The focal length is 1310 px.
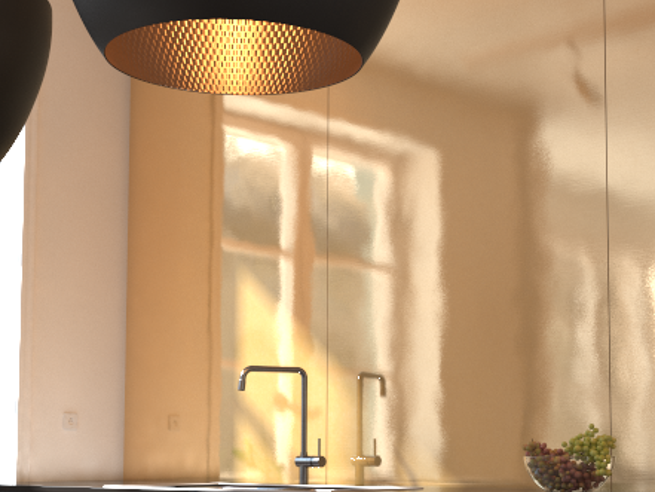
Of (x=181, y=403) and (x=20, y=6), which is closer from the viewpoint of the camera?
(x=20, y=6)

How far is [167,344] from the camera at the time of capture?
16.0 ft

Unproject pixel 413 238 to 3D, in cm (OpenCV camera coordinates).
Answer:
(27, -2, 410)

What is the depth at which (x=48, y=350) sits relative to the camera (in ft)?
15.7

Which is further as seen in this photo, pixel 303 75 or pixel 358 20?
pixel 303 75

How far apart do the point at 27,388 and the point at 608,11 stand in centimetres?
240

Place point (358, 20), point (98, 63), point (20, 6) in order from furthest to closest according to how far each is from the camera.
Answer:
point (98, 63) > point (20, 6) > point (358, 20)

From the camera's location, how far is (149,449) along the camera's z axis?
16.0 ft

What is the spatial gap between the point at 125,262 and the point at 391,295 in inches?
53.6

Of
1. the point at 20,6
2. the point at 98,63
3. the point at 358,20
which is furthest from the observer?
the point at 98,63

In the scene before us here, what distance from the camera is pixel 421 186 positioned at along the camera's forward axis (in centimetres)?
411

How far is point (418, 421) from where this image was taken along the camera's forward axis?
401 cm

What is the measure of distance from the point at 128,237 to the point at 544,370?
6.57 ft

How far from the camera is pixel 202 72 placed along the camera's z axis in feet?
5.14

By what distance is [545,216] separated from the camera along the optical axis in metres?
3.77

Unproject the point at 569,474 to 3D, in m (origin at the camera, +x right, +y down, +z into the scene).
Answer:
(0.56, 0.53, 2.98)

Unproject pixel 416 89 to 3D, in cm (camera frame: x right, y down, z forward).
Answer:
(28, -49, 417)

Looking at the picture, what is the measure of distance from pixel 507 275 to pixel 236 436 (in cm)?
125

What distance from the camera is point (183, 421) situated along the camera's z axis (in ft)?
15.6

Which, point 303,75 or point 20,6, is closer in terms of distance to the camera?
point 303,75

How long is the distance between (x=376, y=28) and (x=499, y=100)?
2598 millimetres

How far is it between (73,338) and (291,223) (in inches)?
38.9

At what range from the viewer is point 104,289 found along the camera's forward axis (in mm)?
4998
